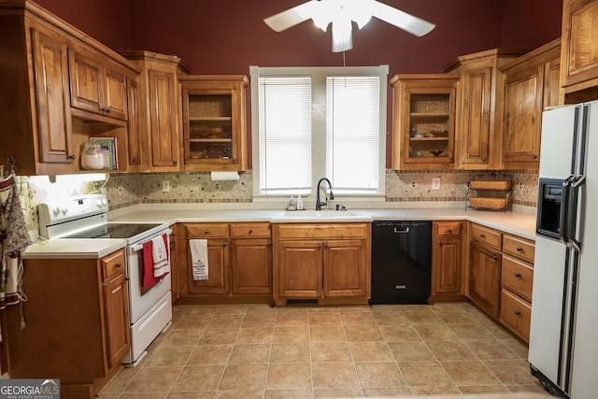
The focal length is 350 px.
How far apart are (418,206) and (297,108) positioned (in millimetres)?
1765

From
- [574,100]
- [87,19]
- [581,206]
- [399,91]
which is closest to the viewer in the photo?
[581,206]

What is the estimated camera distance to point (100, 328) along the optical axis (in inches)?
82.7

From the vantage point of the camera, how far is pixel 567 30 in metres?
2.18

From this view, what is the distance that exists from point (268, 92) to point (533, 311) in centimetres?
312

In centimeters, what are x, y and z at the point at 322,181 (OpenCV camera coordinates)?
(27, -20, 396)

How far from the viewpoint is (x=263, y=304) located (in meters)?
3.51

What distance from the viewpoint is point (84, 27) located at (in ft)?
9.92

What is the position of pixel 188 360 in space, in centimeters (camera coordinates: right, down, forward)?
(-81, 118, 253)

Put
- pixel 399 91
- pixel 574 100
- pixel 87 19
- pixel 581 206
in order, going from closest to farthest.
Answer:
pixel 581 206
pixel 574 100
pixel 87 19
pixel 399 91

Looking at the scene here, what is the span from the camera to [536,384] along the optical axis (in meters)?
2.21

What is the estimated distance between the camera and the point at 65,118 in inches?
87.7

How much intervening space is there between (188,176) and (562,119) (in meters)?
3.38

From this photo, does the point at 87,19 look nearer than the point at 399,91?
Yes

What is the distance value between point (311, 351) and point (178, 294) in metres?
1.50

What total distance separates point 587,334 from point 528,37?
115 inches

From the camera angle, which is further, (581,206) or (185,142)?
(185,142)

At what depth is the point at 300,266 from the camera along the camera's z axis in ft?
11.1

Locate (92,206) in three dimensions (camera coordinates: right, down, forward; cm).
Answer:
(-170, 5, 286)

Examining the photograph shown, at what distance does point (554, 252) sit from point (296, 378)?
1771 mm

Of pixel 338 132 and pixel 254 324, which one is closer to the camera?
pixel 254 324

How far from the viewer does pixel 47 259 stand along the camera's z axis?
2.05 metres

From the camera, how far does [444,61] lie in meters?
3.83
